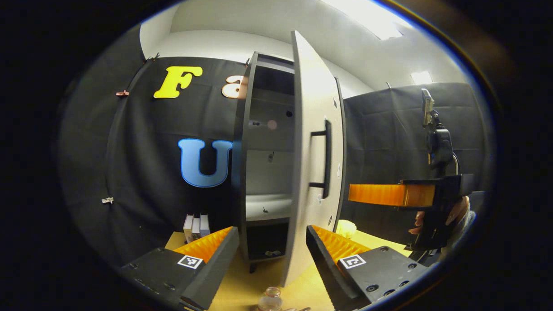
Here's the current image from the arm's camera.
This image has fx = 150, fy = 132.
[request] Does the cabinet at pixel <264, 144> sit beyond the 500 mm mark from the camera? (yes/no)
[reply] yes
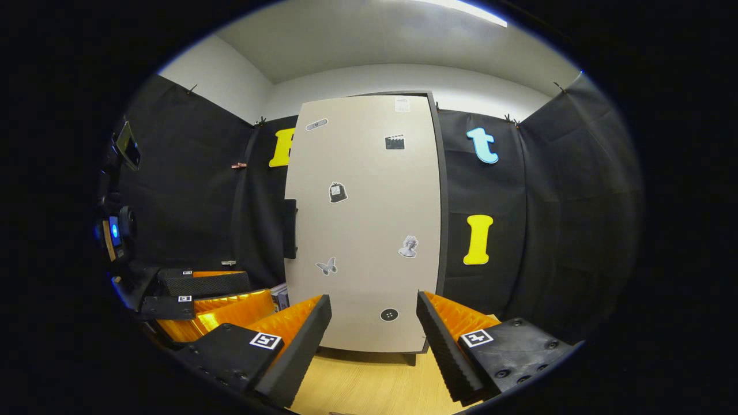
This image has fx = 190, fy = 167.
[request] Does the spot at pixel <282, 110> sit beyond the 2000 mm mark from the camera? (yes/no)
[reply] no
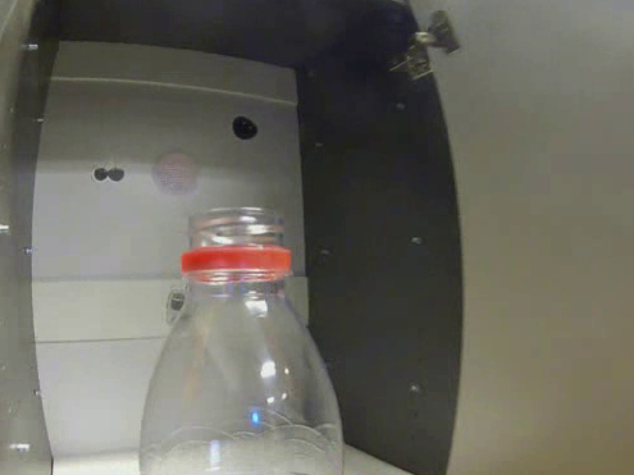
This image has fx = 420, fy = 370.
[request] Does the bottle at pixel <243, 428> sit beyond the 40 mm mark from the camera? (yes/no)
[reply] yes
